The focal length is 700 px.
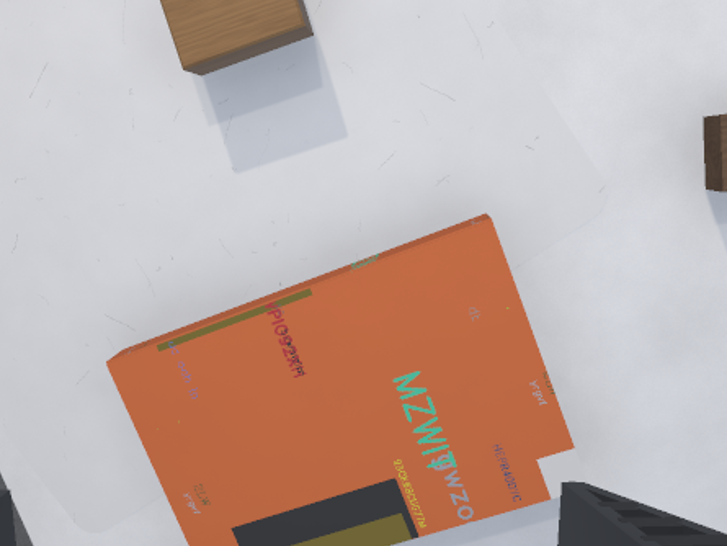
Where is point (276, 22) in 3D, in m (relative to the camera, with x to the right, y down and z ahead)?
(-0.039, -0.113, 0.314)

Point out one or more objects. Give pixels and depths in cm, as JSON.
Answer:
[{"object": "book", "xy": [352, 411], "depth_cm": 35.5}, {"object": "block", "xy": [236, 10], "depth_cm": 31.4}]

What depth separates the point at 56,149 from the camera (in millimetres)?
364

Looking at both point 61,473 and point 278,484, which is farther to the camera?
point 61,473

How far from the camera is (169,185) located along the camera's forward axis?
0.364m

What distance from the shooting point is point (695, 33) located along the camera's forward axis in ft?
1.103

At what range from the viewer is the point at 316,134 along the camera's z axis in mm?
354

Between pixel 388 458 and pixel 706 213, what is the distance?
0.643 feet

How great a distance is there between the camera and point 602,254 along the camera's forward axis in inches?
14.06

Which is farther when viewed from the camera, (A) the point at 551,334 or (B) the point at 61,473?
(B) the point at 61,473

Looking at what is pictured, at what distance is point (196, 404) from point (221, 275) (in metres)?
0.069

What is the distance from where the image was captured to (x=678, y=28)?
336 mm

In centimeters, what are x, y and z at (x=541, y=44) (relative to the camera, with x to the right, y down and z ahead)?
(8.4, -10.8, 34.1)

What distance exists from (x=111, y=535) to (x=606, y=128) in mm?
353

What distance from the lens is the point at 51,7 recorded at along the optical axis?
0.350 m

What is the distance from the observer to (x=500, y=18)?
0.340 meters

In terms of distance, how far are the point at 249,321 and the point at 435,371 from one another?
9.6 cm
